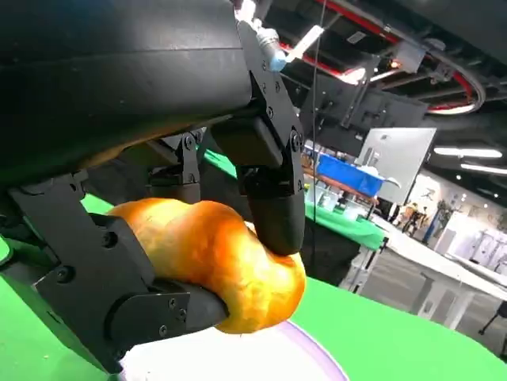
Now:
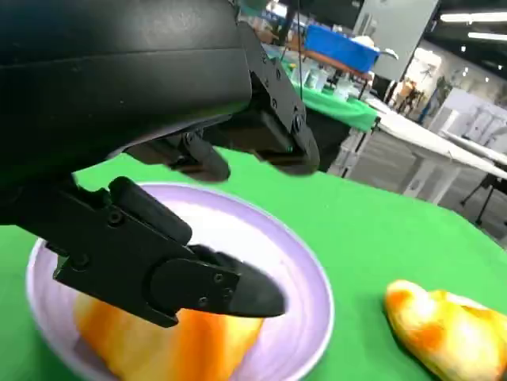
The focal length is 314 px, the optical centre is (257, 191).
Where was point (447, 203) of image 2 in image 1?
[464, 330]
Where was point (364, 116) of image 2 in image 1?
[372, 235]
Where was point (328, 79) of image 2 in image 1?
[338, 200]
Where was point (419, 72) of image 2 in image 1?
[420, 196]
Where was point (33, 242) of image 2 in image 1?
hidden
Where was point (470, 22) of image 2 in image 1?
[461, 156]
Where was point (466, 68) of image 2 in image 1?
[464, 194]
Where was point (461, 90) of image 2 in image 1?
[462, 213]
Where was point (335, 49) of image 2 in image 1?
[345, 177]
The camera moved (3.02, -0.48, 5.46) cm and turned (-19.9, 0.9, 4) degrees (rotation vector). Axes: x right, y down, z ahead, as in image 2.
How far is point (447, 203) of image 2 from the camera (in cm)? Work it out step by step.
In image 1: (464, 330)
Lens distortion: small
Corrected for the turn = (464, 330) rotated by (19.9, -0.9, -4) degrees = (446, 199)
Disparity in y = 199 - 203 = -4 px, too small to triangulate
Depth ~ 332.2 cm
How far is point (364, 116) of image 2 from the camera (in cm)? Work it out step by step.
In image 1: (372, 235)
Lens distortion: small
Corrected for the turn = (372, 235) rotated by (19.9, -0.9, -4) degrees = (367, 117)
Disparity in x = 367 - 364 = 3 px, too small to triangulate
Depth ~ 95.4 cm
